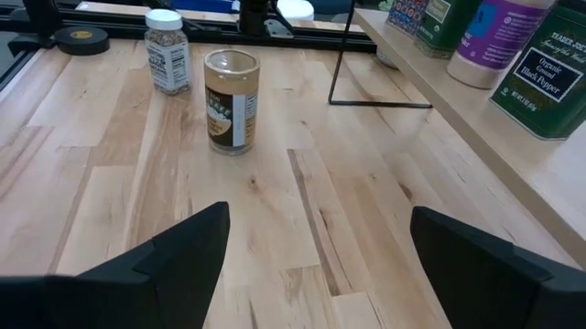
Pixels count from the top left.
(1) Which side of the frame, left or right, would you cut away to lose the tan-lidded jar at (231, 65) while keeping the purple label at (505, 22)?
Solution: left
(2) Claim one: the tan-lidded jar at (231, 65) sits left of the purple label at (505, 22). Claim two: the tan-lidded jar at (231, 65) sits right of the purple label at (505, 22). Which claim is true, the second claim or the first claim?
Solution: the first claim
